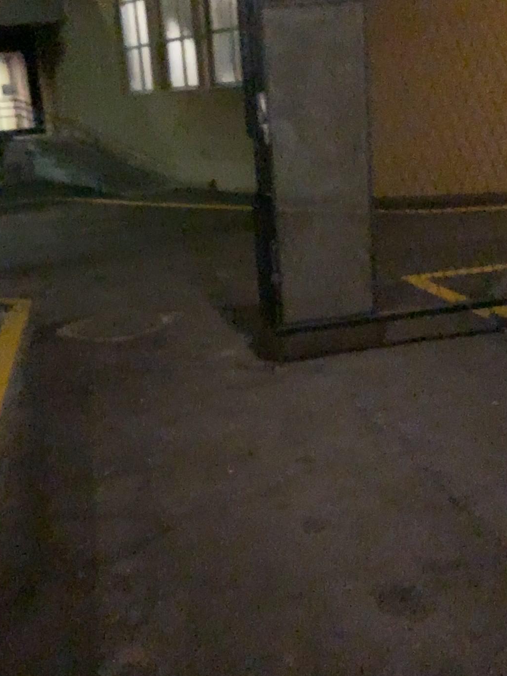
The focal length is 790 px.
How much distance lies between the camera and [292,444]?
3.59m

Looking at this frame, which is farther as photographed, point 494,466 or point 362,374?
point 362,374

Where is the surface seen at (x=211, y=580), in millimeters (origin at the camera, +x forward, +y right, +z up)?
(2627, -139, -791)

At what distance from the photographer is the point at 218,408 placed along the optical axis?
13.3 ft

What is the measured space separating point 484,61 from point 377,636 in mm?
3353

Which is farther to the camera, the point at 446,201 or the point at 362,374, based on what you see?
the point at 446,201

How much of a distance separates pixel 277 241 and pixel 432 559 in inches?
89.8

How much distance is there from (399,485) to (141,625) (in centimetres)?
119

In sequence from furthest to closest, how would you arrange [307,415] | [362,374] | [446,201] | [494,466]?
[446,201] > [362,374] > [307,415] > [494,466]

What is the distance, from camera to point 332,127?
4371 mm

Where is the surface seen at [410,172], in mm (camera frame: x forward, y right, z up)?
(4656, 934, 988)

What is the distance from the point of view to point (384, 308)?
4813 millimetres

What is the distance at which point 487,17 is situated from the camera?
435 centimetres

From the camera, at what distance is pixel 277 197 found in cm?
442

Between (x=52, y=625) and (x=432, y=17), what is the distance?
367 cm

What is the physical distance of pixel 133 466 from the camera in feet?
11.4

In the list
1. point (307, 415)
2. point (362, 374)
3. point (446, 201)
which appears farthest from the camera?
point (446, 201)

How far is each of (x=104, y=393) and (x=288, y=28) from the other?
2.24m

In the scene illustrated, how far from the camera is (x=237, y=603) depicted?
2.50m

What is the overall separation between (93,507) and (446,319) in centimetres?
274

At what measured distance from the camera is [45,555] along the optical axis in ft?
9.34

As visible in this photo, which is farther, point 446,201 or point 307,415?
point 446,201

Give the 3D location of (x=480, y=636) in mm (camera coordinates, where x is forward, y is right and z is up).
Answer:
(2271, 628, -825)
